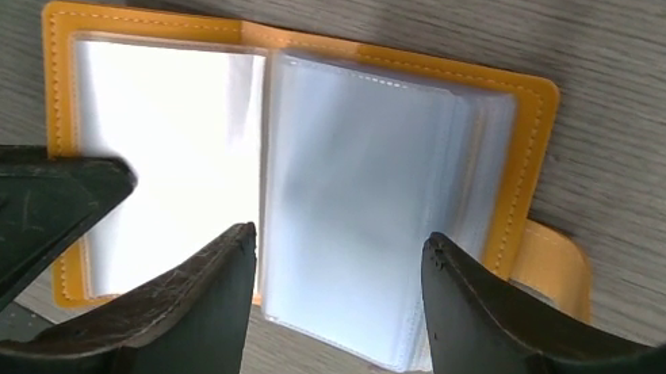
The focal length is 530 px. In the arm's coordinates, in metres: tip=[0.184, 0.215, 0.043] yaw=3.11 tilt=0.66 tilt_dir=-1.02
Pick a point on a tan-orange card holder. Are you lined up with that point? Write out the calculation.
Tan-orange card holder: at (525, 252)
Going straight down, the gripper lands at: (354, 222)
Offset right in the picture ≈ 0.050 m
Offset up in the picture ≈ -0.005 m
Picture right, in the arm's axes = (cos(yaw), sin(yaw)) = (cos(3.11), sin(3.11)) = (-1.000, 0.032)
Picture up, in the arm's axes = (-sin(yaw), cos(yaw)) = (-0.032, -1.000)
Move = offset right × picture right + offset up × picture up = 0.050 × (-1.000, 0.032) + (-0.005) × (-0.032, -1.000) = (-0.050, 0.007) m
New position = tip + move = (0.184, 0.215) + (-0.050, 0.007) = (0.134, 0.222) m
Distance to move = √((-0.050)² + 0.007²) = 0.050 m
Lined up (within 0.02 m)? 0.050 ≥ 0.02, so no
